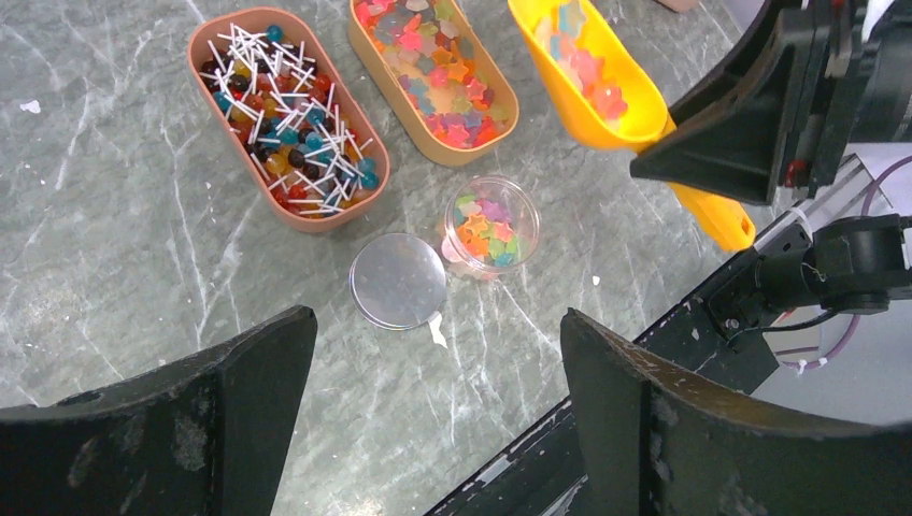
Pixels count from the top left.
Query: how far forward along the tool axis is the gummy tray at pixel (441,153) relative to the finger tips
Roughly is fine. Answer in a sentence.
Result: The gummy tray at pixel (441,153) lies ahead of the gripper tips, along the gripper axis, by 10 inches.
Query: How far forward of the tool tip is the round lid, along the tool axis? Roughly is fine. Answer in a sentence.
Result: The fingertips would draw even with the round lid after a forward move of 6 inches.
Query: how much to nudge the hand left or right for the round lid
Roughly is fine. Answer in a sentence.
Result: To line the gripper up with the round lid, it needs to move 2 inches to the left.
Query: How far apart sideways are the gripper tips and the scoop at pixel (647,124), and in what direction? Roughly is fine. Answer in a sentence.
Result: Taken left-right from the claw, the scoop at pixel (647,124) is located 5 inches to the right.
